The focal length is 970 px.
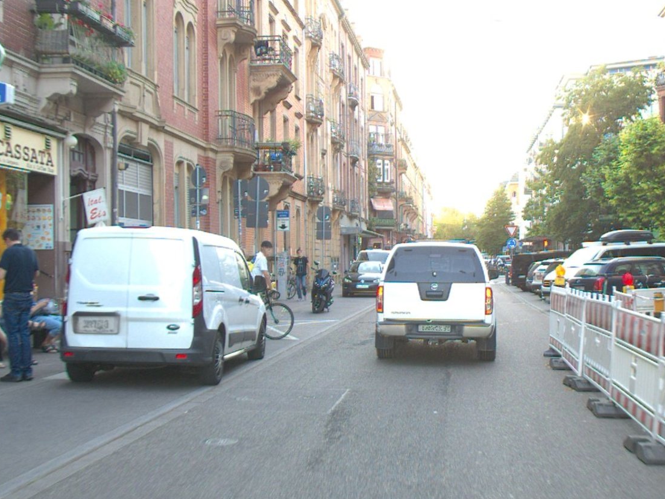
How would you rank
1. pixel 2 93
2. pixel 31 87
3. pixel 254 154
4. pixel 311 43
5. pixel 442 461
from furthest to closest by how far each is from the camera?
pixel 311 43
pixel 254 154
pixel 31 87
pixel 2 93
pixel 442 461

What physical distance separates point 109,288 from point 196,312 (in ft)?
3.30

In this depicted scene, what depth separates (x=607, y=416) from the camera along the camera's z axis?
9495 mm

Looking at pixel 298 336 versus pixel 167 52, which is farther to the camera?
pixel 167 52

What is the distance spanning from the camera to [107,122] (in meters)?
20.1

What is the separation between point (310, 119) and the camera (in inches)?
1795

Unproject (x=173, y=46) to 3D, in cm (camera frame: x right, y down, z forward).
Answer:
(-402, -492, 2518)

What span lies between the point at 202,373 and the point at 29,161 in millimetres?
6555

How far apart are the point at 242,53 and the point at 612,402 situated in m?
23.1

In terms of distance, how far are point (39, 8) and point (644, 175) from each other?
3627 cm

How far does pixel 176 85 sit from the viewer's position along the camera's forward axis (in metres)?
25.5

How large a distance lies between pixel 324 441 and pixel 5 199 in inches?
376

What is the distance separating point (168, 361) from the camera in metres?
11.1

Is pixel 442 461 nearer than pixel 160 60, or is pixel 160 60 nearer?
pixel 442 461

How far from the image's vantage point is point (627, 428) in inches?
350

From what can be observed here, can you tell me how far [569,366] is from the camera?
544 inches

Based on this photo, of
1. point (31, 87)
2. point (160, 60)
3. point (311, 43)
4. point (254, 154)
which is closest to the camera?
point (31, 87)

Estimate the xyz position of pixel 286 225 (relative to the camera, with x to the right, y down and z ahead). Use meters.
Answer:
(-1.69, -0.82, 36.02)

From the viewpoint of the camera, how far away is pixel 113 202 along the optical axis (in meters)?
20.2

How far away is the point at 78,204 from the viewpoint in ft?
65.4

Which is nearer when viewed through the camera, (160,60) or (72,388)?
(72,388)

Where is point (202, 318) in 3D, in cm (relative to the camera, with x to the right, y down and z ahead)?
(-148, 75, 1130)

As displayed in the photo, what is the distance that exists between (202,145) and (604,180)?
1284 inches
